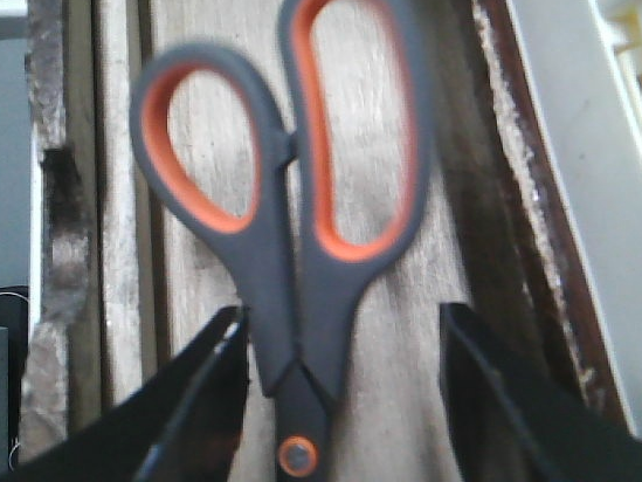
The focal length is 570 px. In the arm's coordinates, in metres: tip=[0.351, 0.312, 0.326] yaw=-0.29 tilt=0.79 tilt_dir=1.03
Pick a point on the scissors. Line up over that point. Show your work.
Scissors: at (277, 273)
Spot straight below the gripper: (345, 349)
Gap right in the image ~ -0.014 m
Gap up in the image ~ 0.017 m
Image right, in the arm's axes = (cos(yaw), sin(yaw)) = (cos(-0.29), sin(-0.29)) = (0.958, -0.286)
Image up, in the arm's axes = (-sin(yaw), cos(yaw)) = (0.286, 0.958)
Move = gap right * image right + gap up * image up = -0.014 * (0.958, -0.286) + 0.017 * (0.286, 0.958) = (-0.009, 0.020) m
Target = tip + move = (0.351, 0.312) + (-0.009, 0.020) = (0.342, 0.332) m
Distance to move = sqrt((-0.009)**2 + 0.020**2) = 0.022 m
Lined up before the move (within 0.02 m)? 0.022 >= 0.02, so no
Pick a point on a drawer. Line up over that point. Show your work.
Drawer: at (222, 2)
Spot straight below the gripper: (345, 349)
Gap right in the image ~ -0.030 m
Gap up in the image ~ 0.146 m
Image right, in the arm's axes = (cos(yaw), sin(yaw)) = (cos(-0.29), sin(-0.29)) = (0.958, -0.286)
Image up, in the arm's axes = (-sin(yaw), cos(yaw)) = (0.286, 0.958)
Move = gap right * image right + gap up * image up = -0.030 * (0.958, -0.286) + 0.146 * (0.286, 0.958) = (0.013, 0.148) m
Target = tip + move = (0.351, 0.312) + (0.013, 0.148) = (0.364, 0.460) m
Distance to move = sqrt(0.013**2 + 0.148**2) = 0.149 m
Lined up before the move (within 0.02 m)? 0.149 >= 0.02, so no
